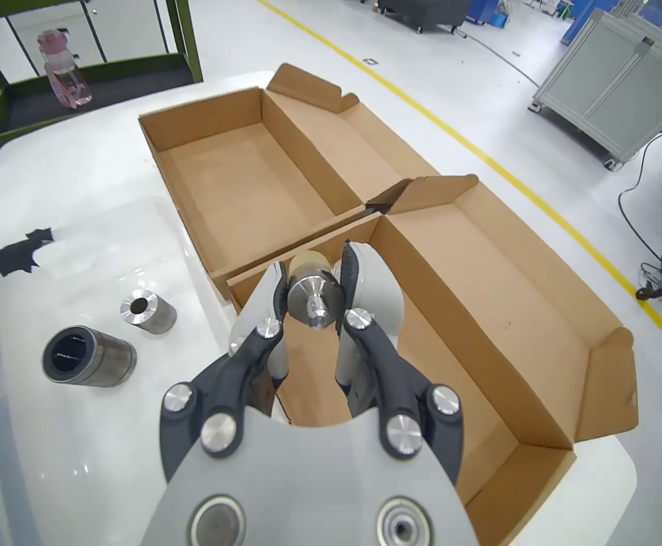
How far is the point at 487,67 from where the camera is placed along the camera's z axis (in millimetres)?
2425

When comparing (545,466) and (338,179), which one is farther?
(338,179)

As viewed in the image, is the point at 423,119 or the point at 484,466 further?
the point at 423,119

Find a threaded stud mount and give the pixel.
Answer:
(310, 301)

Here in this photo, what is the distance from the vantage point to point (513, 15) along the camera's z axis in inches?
156.28

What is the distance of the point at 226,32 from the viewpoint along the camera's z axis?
6.567 ft

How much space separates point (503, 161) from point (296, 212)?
189.6 cm

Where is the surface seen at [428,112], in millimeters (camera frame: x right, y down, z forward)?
(780, -1111, 1778)

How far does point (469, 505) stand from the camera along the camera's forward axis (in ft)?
0.761

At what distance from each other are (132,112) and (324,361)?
1.941 ft

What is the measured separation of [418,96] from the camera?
1.871 m

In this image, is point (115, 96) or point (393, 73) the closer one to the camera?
point (115, 96)

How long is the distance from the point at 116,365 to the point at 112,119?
484 mm

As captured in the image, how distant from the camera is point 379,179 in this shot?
1.313 feet

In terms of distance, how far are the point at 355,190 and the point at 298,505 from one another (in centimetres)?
32.9

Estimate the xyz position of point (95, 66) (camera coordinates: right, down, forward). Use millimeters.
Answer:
(-791, -683, 783)

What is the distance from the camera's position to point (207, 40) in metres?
1.893

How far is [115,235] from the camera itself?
33.4 cm
